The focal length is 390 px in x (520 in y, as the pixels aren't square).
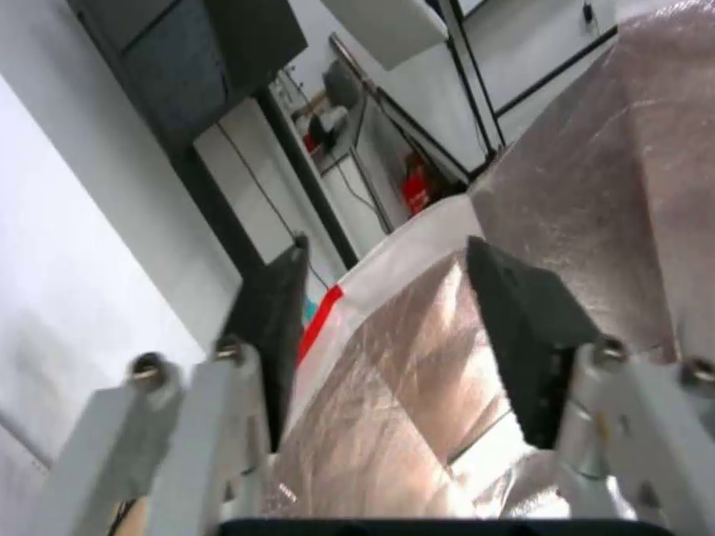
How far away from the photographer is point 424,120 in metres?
2.636

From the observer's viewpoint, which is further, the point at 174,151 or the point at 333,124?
the point at 333,124

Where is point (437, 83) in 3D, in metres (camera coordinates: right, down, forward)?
(0.526, -0.915, 2.528)

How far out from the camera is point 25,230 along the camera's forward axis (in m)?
0.690

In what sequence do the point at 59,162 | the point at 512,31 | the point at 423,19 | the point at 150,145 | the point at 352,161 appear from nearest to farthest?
the point at 59,162, the point at 150,145, the point at 423,19, the point at 352,161, the point at 512,31

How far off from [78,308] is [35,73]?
0.324 metres

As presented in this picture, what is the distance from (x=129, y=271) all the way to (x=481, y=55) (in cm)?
234.2

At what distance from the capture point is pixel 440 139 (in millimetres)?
2681

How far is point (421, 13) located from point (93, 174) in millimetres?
1106

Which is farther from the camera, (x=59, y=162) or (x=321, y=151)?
(x=321, y=151)

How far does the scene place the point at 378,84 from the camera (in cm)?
254.3

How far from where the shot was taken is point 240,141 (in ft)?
3.698

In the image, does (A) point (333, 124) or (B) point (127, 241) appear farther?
(A) point (333, 124)

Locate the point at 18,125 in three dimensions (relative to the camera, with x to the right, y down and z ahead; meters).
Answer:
(-0.545, -0.172, 0.616)

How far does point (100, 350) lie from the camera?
792 millimetres

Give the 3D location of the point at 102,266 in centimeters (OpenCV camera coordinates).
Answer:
(-47.6, -0.2, 71.4)

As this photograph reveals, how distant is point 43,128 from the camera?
62.8 centimetres

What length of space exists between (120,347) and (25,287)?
0.614 ft

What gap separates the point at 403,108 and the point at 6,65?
7.388 ft

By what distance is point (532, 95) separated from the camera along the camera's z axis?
8.264 ft

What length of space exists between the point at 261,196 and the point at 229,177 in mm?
137

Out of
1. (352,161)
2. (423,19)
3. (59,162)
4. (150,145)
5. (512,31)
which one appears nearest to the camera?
(59,162)

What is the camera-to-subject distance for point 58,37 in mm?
700
